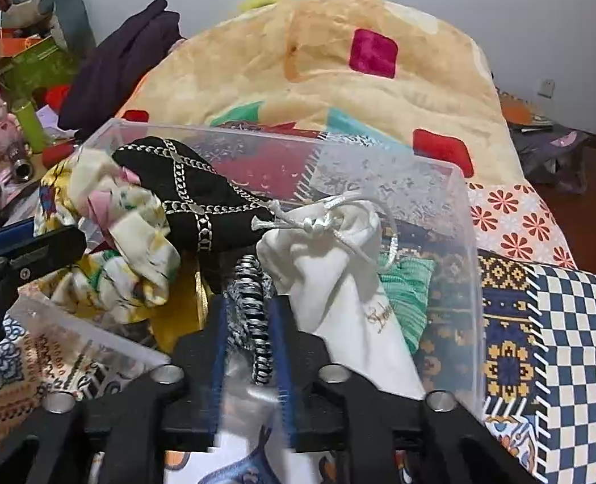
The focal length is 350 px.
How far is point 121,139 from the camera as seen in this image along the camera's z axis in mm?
238

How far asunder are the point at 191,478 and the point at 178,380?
119mm

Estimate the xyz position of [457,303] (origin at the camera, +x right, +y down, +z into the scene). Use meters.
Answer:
(0.078, 0.030, 0.156)

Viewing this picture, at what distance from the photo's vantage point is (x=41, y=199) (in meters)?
0.139

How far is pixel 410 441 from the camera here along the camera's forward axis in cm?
7.0

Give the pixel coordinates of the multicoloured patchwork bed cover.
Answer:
(584, 345)

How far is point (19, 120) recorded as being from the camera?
744 mm

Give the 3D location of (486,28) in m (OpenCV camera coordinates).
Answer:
(0.830, -0.858, 1.112)

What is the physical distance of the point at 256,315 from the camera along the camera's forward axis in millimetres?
130

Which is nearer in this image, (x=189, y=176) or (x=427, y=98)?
(x=189, y=176)

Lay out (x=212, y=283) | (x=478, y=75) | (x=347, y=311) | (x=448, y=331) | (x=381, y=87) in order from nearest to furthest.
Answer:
(x=347, y=311) < (x=448, y=331) < (x=212, y=283) < (x=381, y=87) < (x=478, y=75)

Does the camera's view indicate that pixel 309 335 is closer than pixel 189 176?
Yes

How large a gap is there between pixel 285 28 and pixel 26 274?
24.35 inches

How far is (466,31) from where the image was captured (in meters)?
1.150

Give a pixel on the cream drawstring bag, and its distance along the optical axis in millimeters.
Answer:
(339, 294), 124 millimeters

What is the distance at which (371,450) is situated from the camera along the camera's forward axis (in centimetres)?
5.8

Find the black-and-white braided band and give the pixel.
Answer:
(251,317)

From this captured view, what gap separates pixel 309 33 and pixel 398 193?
1.556 ft

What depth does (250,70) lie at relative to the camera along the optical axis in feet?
1.891

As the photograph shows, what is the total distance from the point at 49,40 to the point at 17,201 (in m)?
1.117
